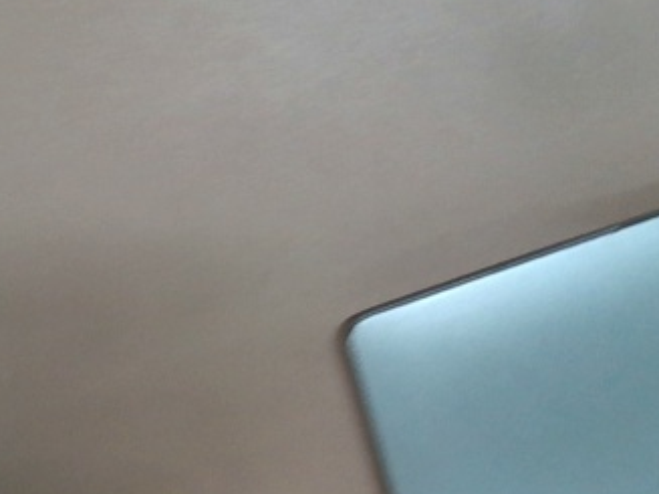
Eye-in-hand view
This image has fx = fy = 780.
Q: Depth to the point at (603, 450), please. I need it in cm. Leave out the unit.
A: 35.8
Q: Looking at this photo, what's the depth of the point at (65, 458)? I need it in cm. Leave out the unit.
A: 30.4
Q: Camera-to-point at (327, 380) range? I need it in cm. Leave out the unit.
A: 32.8
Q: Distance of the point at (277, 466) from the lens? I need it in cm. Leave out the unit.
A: 32.7
